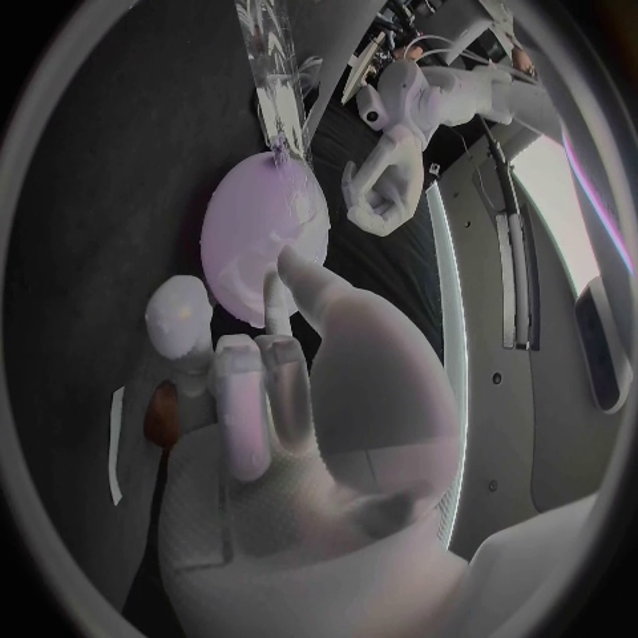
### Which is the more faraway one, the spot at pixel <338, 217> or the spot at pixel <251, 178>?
spot at pixel <338, 217>

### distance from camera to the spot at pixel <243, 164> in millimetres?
140

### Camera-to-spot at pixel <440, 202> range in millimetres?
1926

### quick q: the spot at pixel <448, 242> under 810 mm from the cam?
no

